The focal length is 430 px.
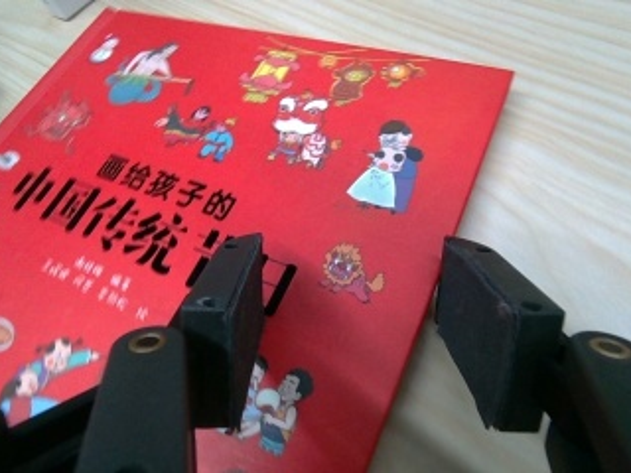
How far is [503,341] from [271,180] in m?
0.08

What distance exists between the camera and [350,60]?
0.15 metres

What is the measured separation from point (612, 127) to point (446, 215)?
68mm

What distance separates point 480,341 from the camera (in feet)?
0.25

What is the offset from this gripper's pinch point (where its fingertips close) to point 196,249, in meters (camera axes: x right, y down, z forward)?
(-0.040, -0.003, 0.004)

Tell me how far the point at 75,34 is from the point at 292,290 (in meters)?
0.18

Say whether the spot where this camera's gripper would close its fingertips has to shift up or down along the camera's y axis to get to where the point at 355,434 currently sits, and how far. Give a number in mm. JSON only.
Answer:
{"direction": "down", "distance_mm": 34}

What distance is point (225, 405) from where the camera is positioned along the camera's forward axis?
2.75 inches

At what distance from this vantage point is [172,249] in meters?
0.12

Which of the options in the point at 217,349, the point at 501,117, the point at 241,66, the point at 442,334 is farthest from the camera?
the point at 241,66

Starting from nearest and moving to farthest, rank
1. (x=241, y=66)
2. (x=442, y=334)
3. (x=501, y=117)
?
(x=442, y=334) → (x=501, y=117) → (x=241, y=66)

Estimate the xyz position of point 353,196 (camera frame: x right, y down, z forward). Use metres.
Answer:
(0.010, -0.011, 0.115)

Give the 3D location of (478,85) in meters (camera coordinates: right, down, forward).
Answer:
(0.048, -0.045, 0.128)

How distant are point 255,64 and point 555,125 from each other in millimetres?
107

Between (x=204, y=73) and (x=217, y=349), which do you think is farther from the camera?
(x=204, y=73)

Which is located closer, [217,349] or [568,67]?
[217,349]

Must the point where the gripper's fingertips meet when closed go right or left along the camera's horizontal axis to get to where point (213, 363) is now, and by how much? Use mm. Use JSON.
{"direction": "left", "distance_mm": 23}

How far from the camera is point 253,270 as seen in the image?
0.281ft

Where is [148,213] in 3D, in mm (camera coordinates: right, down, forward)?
(-50, -7, 129)

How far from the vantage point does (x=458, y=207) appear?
105 millimetres

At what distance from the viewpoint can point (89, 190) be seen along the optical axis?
0.14 metres

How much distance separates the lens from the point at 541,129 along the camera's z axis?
0.13 meters

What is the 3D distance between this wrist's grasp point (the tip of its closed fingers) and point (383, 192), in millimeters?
21

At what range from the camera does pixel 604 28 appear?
14.6 centimetres

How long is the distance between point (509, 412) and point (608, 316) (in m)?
0.06

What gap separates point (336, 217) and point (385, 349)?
1.44 inches
